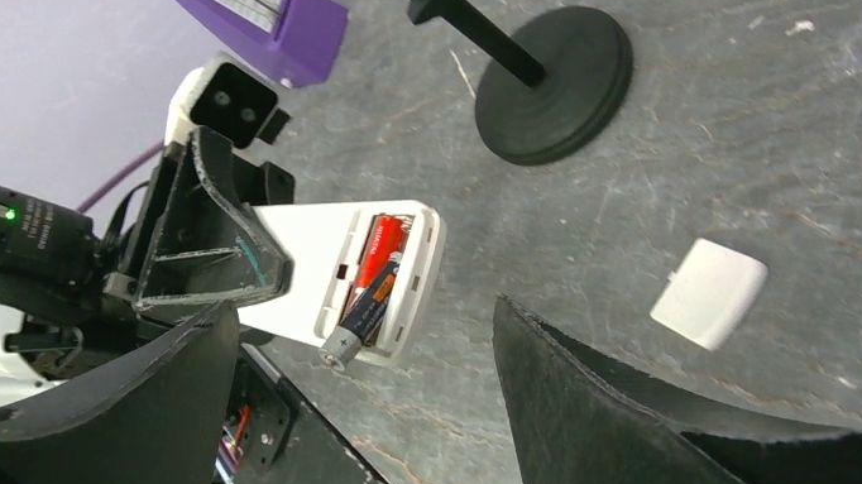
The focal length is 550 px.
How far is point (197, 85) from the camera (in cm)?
30.3
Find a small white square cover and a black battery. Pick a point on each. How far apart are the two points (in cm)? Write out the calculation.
Small white square cover: pixel (709, 293), depth ≈ 27.1 cm
Black battery: pixel (369, 308), depth ≈ 17.1 cm
Offset across the image ≈ 17.0 cm
Depth offset = 27.1 - 17.1 = 10.0 cm
Straight-line distance = √(offset across the image² + depth offset²) = √(17.0² + 10.0²) = 19.7 cm
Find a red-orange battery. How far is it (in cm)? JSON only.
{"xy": [383, 238], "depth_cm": 18.6}
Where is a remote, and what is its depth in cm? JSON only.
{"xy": [316, 260], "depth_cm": 19.9}
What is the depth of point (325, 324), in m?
0.185
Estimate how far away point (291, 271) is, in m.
0.206
